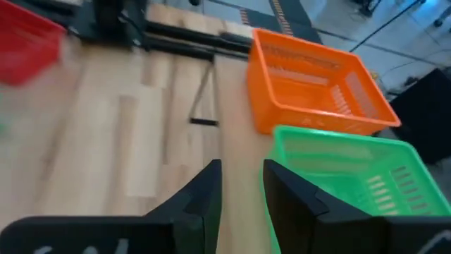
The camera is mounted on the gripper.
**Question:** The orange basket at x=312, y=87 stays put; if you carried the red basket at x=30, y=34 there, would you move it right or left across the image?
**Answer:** Right

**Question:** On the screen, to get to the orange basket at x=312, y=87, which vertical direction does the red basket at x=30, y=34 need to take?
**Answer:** Down

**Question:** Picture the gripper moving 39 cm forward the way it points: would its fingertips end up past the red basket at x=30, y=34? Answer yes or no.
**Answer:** Yes

